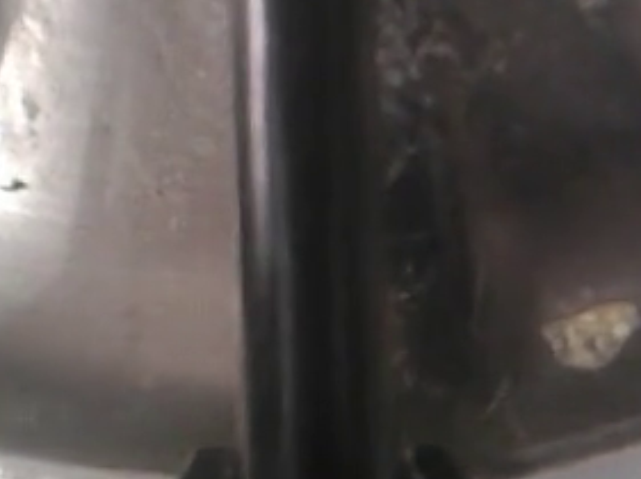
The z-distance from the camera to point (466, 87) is 0.129 meters.
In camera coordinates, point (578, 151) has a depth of 0.129 meters.
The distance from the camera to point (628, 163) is 0.128 meters.
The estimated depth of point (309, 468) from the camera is 0.098 meters.
